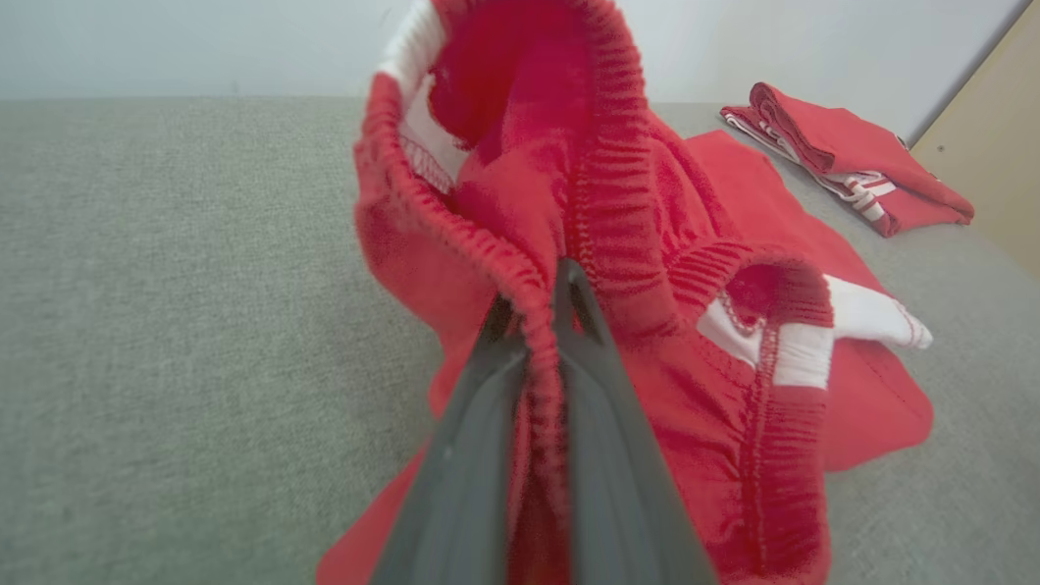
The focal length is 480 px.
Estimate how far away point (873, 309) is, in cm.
18.6
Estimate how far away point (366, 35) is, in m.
0.434
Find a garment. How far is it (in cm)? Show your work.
Position in the image: (850, 152)
Edges: (753, 87), (939, 222)
Apparent size = √((939 − 753)² + (222 − 87)²) = 230 px
True size ≈ 18.9 cm
Depth = focal length × true size / apparent size = 480 × 18.9 / 230 = 39.4 cm
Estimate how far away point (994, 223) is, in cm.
101.4
